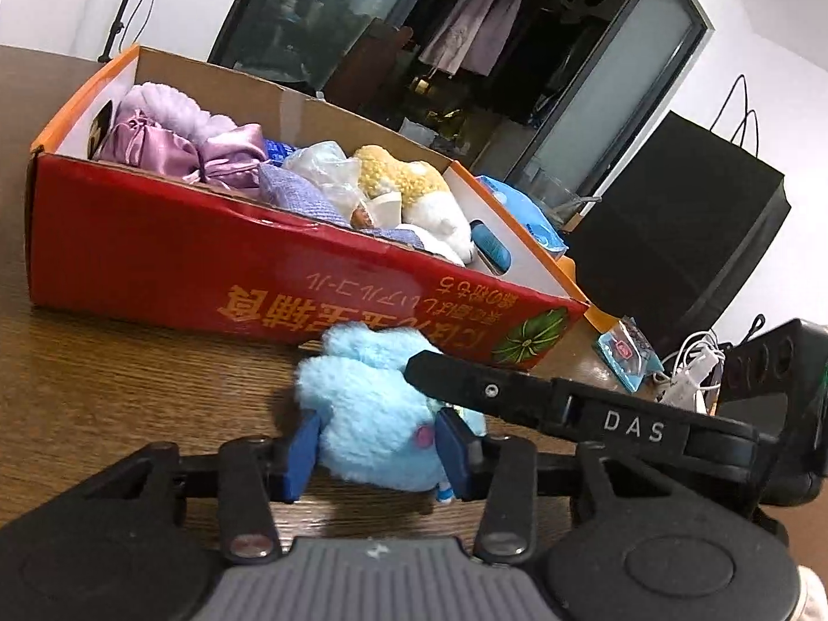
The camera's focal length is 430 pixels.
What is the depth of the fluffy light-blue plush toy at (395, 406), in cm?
15.8
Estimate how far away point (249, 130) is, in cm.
24.9
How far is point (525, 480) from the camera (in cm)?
8.2
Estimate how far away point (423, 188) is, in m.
0.36
